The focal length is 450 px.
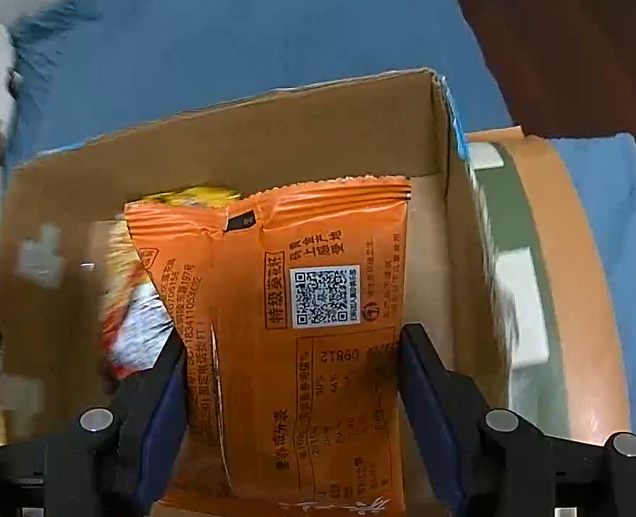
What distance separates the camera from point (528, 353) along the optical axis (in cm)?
25.0

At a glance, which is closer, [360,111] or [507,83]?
[360,111]

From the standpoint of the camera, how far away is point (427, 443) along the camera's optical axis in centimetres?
9.0

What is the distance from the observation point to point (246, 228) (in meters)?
0.109

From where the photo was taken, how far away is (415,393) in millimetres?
98

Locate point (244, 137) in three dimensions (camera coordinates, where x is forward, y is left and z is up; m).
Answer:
(0.273, 0.046, 0.076)

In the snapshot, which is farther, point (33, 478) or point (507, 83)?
point (507, 83)

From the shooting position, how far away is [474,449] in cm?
7.5

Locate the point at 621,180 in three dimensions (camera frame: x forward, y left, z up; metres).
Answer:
(0.305, -0.251, 0.057)

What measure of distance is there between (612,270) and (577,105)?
1.229 metres

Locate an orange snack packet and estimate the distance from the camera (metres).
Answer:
(302, 350), 0.109 metres

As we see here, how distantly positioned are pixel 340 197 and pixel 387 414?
5.8cm

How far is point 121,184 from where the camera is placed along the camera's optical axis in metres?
0.323

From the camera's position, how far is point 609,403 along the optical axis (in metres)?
0.216

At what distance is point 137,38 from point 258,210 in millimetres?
1189

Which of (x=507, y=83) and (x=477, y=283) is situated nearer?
(x=477, y=283)

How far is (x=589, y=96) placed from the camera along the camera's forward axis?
1.196 m

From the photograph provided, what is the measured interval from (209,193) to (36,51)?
131.0 centimetres
